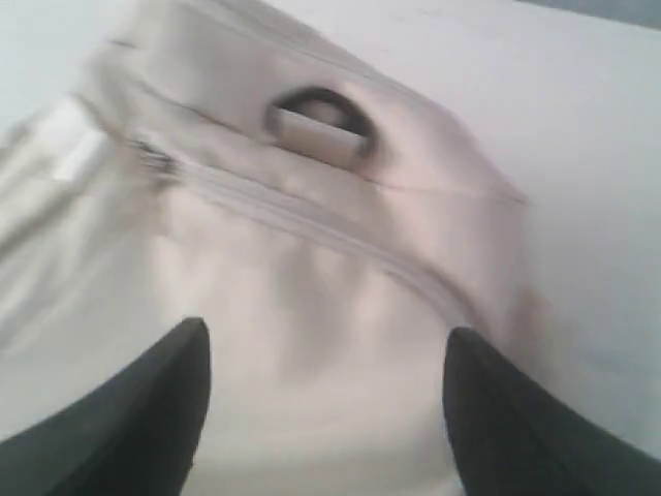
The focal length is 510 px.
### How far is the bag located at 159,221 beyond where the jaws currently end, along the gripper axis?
18.3 cm

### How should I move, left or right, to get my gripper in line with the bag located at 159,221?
left

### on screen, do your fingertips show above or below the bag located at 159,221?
below

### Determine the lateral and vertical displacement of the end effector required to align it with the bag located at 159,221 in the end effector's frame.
left 9.8 cm, then down 3.1 cm

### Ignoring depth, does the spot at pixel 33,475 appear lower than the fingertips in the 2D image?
yes

